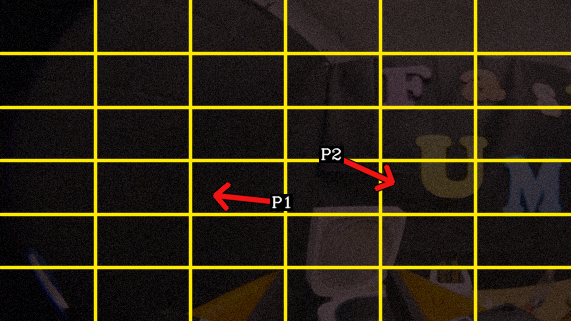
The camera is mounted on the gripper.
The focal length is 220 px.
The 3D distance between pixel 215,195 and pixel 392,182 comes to 80 cm.
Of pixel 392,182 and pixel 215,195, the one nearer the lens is pixel 215,195.
